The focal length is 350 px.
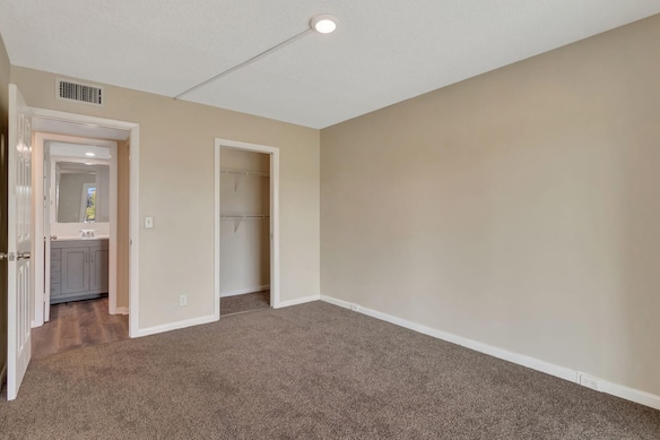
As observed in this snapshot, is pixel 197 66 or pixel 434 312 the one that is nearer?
pixel 197 66

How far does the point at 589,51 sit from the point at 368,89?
1.80m

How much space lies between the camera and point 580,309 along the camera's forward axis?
8.27 feet

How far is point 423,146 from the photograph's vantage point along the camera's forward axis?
12.0ft

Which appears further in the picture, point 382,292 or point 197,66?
point 382,292

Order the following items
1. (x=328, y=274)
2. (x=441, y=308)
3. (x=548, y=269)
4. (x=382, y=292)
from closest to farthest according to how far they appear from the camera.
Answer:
(x=548, y=269) < (x=441, y=308) < (x=382, y=292) < (x=328, y=274)

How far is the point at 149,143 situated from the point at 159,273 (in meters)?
1.36

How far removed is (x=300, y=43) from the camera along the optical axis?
2573 millimetres

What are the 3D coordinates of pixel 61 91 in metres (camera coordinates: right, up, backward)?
(-2.40, 1.15, -3.15)

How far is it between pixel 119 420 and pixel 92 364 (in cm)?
105

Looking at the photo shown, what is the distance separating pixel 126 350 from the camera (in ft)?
10.5

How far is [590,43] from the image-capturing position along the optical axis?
2.48 metres

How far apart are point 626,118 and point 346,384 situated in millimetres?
2686

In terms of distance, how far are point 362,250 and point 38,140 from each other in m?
4.00

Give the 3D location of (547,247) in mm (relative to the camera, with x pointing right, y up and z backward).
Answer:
(1720, -214, -2700)

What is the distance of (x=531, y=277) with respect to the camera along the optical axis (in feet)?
9.16

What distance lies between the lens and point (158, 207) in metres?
3.68

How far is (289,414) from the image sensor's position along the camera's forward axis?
7.04 ft

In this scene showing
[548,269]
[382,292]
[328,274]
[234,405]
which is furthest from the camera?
[328,274]

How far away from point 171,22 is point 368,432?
2.83 meters

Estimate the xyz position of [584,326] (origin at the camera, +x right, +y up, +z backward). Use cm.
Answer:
(187, -78, -250)

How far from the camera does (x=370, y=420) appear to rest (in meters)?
2.08

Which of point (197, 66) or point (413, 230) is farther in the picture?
point (413, 230)
